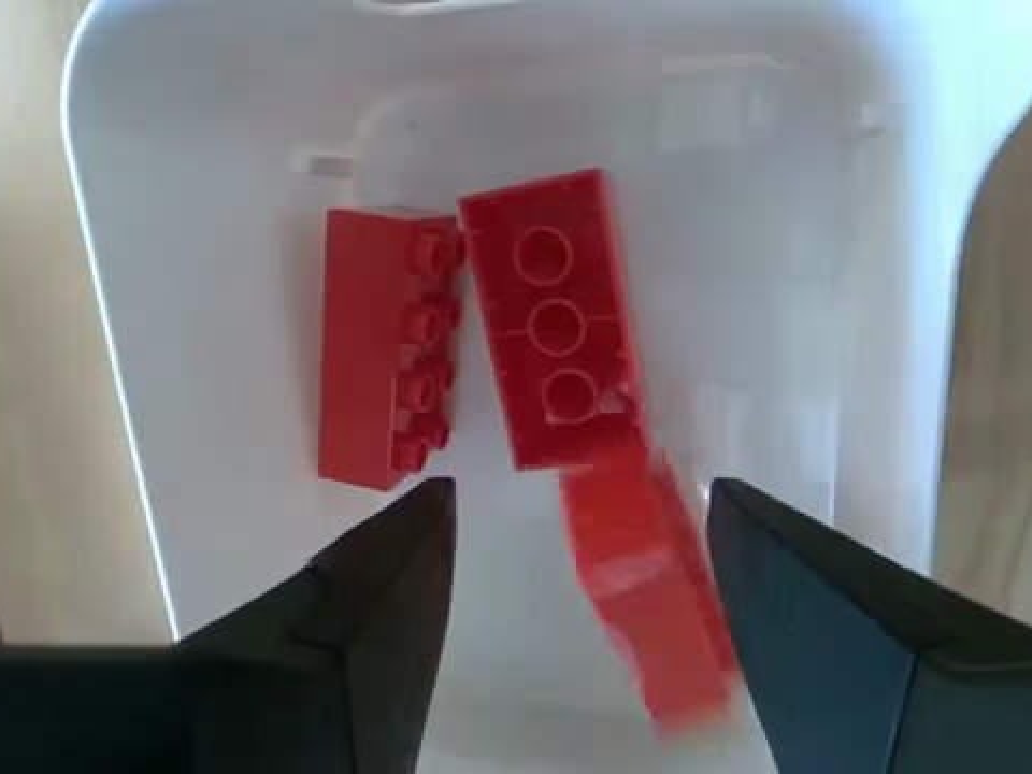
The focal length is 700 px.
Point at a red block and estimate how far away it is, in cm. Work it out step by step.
Location: (392, 248)
Opposite edges: (384, 489), (395, 210)
Size in the image = √((395 - 384)² + (489 - 210)²) = 279 px
True size ≈ 6.5 cm
Depth = focal length × true size / size in the image = 700 × 6.5 / 279 = 16.3 cm
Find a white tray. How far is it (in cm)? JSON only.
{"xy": [794, 125], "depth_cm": 15.8}
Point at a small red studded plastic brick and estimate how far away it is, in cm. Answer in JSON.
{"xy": [633, 529], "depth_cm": 15.9}
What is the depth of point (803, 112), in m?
0.157
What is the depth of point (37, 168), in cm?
20.7
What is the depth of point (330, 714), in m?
0.052
